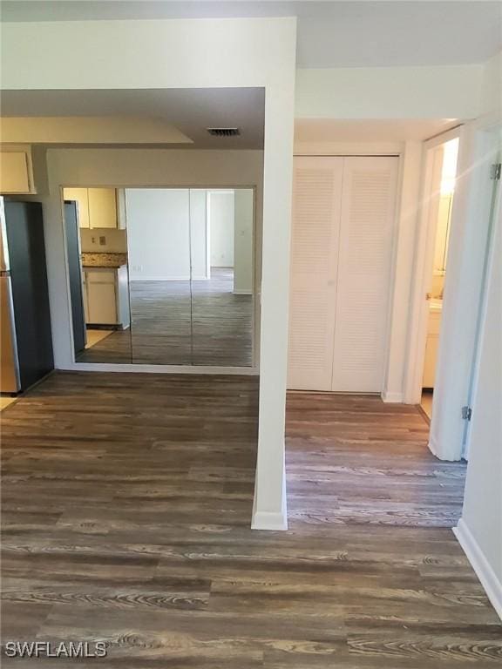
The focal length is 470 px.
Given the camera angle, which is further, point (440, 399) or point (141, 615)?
point (440, 399)

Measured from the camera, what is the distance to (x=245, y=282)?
16.9 ft

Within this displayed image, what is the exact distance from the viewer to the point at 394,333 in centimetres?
427

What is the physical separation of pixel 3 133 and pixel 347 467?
4.03m

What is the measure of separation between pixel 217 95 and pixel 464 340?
7.08ft

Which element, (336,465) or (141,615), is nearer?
(141,615)

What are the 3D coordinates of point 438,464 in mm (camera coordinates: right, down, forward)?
(1310, 909, 3309)

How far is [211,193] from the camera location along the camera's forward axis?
4930mm

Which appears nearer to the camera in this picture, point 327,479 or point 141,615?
point 141,615

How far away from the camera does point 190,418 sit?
4016 millimetres

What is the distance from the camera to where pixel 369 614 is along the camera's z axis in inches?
80.7

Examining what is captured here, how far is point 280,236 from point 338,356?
2442mm

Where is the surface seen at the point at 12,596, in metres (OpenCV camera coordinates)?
(-1.07, 1.18, 2.13)

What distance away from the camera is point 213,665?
5.94ft

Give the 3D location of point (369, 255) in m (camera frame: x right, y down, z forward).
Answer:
(1.06, -0.71, 4.28)

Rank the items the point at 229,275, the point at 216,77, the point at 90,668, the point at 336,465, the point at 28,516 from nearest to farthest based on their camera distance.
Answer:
the point at 90,668 → the point at 216,77 → the point at 28,516 → the point at 336,465 → the point at 229,275

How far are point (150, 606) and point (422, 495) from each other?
5.71ft

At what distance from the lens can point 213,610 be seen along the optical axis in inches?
81.2

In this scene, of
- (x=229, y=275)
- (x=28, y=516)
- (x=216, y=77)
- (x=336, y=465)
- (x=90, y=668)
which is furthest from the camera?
(x=229, y=275)

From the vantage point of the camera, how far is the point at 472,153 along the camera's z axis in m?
2.93

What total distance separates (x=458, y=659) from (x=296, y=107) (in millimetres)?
2857

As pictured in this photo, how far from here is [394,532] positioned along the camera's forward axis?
2.58 meters

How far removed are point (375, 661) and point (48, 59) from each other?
2974mm
